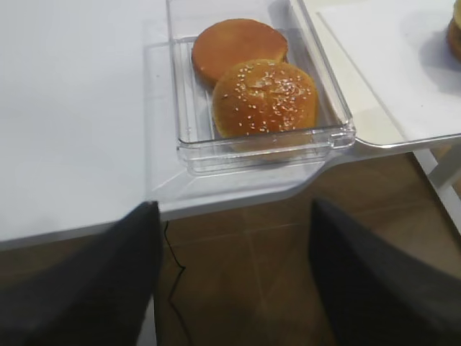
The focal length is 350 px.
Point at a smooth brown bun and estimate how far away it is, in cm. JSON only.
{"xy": [231, 42], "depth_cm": 35.6}
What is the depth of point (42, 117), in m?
0.337
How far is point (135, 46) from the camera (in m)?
0.390
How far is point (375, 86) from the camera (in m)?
0.354
